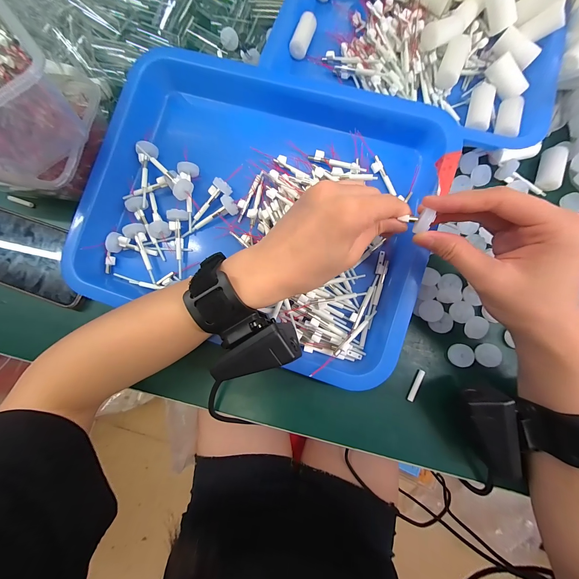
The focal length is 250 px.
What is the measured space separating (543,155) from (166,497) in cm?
129.0

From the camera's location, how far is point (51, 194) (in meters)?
0.27

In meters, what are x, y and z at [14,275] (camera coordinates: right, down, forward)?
(-0.289, -0.015, 0.268)

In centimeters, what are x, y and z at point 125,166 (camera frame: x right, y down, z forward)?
(-17.2, -12.9, 26.8)

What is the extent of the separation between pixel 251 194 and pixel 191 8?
281 millimetres

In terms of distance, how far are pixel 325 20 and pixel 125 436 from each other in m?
1.21

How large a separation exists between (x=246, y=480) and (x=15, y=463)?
0.32 m

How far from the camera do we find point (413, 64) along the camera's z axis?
25.9 cm

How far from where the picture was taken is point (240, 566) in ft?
1.12

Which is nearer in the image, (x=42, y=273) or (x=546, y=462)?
(x=546, y=462)

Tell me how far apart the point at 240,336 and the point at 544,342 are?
20.7cm

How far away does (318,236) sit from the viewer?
0.16m

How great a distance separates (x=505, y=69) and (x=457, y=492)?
44.01 inches

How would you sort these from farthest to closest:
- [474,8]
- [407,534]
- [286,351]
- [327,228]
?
[407,534], [474,8], [286,351], [327,228]

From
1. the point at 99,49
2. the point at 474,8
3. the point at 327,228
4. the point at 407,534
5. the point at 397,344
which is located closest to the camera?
the point at 327,228

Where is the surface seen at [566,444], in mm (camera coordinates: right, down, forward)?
(190, 107, 175)

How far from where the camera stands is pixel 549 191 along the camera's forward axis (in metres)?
0.27

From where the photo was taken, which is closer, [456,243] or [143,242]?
[456,243]

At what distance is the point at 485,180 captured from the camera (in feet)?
0.89

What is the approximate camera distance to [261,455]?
42.3 cm

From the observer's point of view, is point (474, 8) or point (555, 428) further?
point (474, 8)

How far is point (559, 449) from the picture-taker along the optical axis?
0.18m

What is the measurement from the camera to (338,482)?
40.0 centimetres
